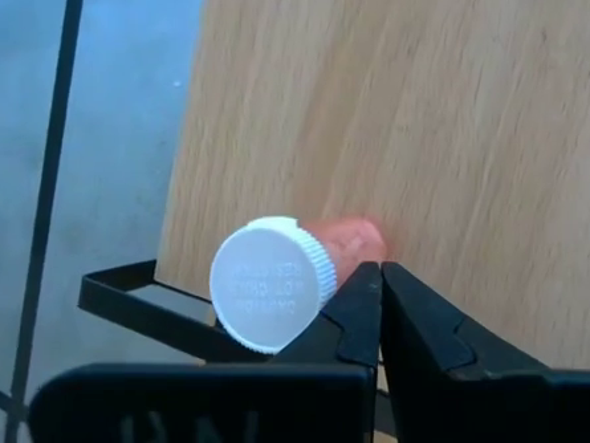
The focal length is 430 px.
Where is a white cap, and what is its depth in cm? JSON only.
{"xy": [273, 275], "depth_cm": 8.6}
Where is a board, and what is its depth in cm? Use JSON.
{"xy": [509, 109], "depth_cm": 12.6}
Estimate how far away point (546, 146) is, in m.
0.123
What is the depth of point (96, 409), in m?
0.035
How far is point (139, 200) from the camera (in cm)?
131.0
